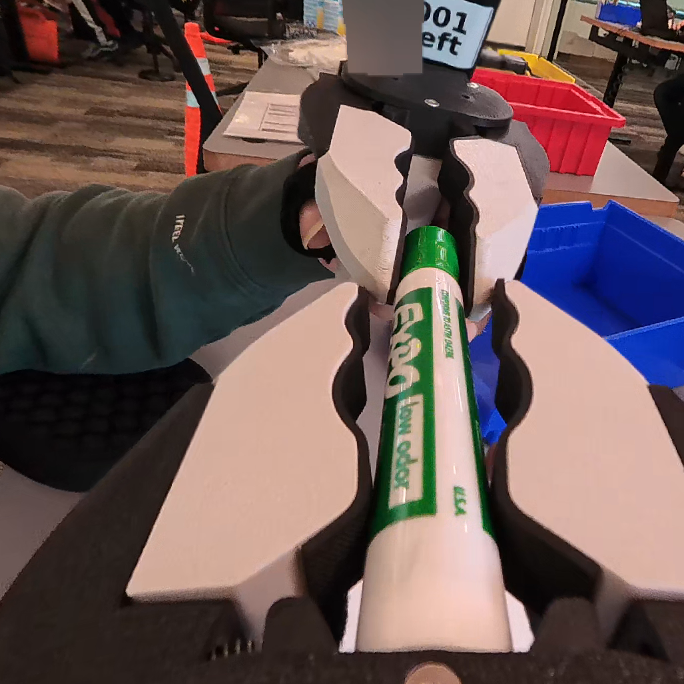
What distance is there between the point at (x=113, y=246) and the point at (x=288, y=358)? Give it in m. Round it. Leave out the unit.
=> 0.31
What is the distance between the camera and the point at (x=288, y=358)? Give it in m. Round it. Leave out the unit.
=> 0.10
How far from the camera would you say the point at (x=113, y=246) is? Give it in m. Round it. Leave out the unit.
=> 0.37
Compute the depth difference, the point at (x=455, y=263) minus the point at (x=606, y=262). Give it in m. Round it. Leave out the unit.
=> -0.44
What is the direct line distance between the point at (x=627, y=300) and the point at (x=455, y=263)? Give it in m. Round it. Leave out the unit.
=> 0.51
